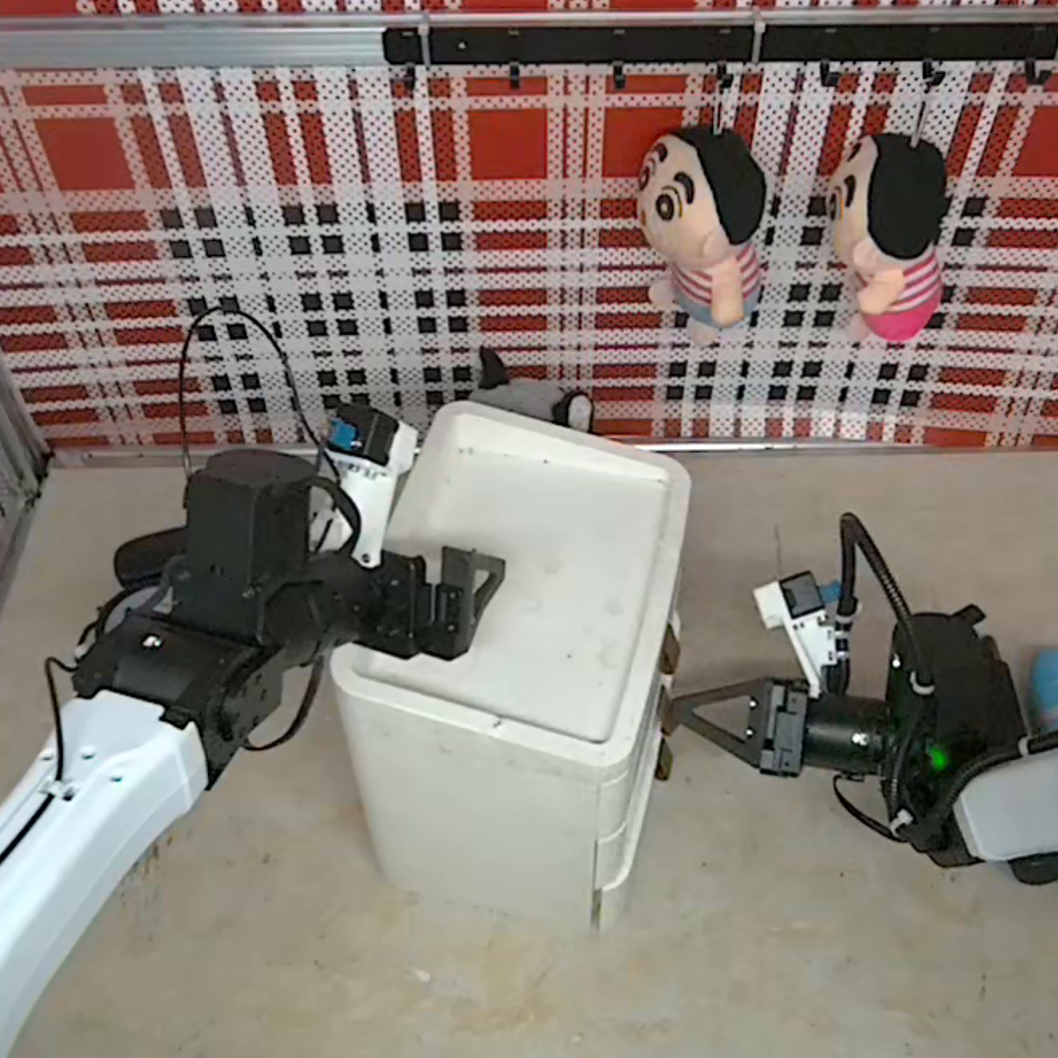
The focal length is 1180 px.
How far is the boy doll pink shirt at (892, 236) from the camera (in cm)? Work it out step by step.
True span ~ 17.2 cm
Edge pixels: (892, 131), (892, 342)
Span in the image = 342 - 131 = 211 px
Depth = focal length * true span / span in the image = 1180 * 17.2 / 211 = 96.2 cm
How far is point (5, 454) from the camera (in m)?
1.223
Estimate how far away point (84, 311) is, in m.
1.146
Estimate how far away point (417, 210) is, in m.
1.068
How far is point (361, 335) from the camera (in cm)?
118.3
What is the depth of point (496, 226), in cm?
108.3
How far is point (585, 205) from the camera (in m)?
1.067
